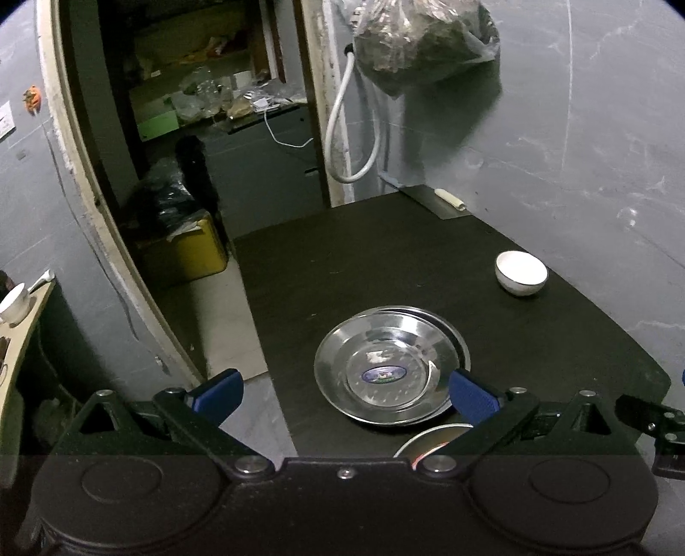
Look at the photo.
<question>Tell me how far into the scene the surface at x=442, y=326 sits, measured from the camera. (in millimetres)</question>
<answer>Somewhere near 379 mm.</answer>
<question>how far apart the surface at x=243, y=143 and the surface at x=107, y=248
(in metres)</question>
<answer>Somewhere around 0.647 m.</answer>
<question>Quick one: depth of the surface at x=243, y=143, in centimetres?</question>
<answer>It's 109.2 cm away.</answer>
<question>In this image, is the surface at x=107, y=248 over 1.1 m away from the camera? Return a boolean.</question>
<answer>False</answer>
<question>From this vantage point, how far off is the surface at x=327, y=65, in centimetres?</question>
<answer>Close to 72.8 cm.</answer>
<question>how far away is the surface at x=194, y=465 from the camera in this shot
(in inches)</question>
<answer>Approximately 2.1 in.</answer>
